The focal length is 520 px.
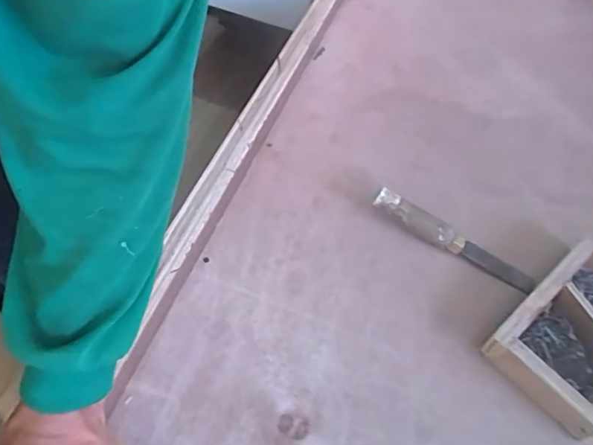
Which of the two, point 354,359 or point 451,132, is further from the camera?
point 451,132

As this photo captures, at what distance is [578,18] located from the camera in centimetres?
99.2

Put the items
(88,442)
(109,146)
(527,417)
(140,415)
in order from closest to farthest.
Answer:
(109,146) → (88,442) → (140,415) → (527,417)

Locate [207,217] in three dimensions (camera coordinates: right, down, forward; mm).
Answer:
(-100, -6, 569)

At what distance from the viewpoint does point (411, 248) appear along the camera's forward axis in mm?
615

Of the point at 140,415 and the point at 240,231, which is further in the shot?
the point at 240,231

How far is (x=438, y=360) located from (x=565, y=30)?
27.25 inches

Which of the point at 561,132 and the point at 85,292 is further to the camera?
the point at 561,132

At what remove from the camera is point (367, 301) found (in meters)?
0.577

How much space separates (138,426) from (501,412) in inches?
13.46

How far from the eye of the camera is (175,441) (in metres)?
0.464

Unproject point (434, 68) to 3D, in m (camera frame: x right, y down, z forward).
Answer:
(0.220, -0.246, 0.837)

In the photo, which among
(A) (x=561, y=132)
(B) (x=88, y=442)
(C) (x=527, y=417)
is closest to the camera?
(B) (x=88, y=442)

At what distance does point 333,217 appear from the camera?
0.632m

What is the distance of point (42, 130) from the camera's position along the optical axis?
257mm

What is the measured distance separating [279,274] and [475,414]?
9.30 inches

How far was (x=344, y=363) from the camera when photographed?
528 millimetres

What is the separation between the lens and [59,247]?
0.299 metres

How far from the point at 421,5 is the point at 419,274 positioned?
1.833ft

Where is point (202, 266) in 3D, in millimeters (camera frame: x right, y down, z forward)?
(-106, 49, 574)

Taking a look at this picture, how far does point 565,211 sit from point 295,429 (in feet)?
1.412

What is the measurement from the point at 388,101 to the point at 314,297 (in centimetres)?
37.1

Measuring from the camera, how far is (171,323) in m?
0.525
